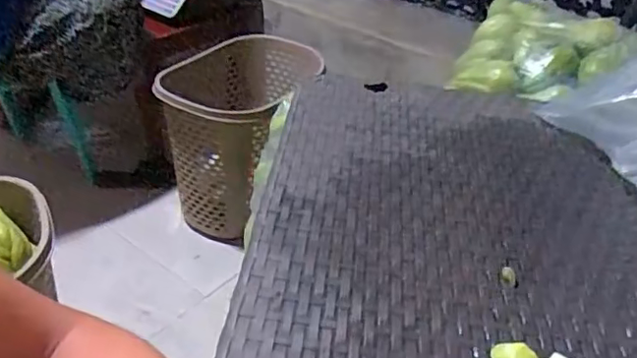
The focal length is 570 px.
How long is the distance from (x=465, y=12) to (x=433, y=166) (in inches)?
47.25

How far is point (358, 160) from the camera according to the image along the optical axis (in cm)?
56.0

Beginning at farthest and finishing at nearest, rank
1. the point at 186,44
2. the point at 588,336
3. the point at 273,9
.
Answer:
the point at 273,9, the point at 186,44, the point at 588,336

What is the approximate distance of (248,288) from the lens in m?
0.420

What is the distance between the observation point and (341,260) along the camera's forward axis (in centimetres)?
45.5

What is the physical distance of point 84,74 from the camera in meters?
1.332

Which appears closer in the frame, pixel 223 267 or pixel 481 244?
pixel 481 244

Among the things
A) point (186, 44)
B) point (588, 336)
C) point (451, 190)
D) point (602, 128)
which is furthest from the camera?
point (186, 44)

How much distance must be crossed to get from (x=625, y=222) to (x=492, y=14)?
84.4 cm

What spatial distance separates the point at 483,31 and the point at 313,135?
0.777 m

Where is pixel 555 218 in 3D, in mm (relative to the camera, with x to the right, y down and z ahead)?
(219, 37, 523)

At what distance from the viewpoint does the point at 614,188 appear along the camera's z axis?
0.558m

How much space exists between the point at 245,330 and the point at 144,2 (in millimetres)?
1269

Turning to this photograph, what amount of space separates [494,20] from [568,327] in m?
0.930

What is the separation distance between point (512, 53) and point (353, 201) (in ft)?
2.449

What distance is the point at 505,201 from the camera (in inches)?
21.15

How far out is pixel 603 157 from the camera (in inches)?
23.60

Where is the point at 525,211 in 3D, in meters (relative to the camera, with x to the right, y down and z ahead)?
(0.191, 0.030, 0.524)

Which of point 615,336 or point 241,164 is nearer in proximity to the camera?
point 615,336

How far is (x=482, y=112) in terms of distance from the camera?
2.199 ft

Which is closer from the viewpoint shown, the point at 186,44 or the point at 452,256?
the point at 452,256

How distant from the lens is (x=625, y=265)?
0.478m

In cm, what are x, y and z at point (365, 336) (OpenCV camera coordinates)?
(3.3, 11.1, 40.0)
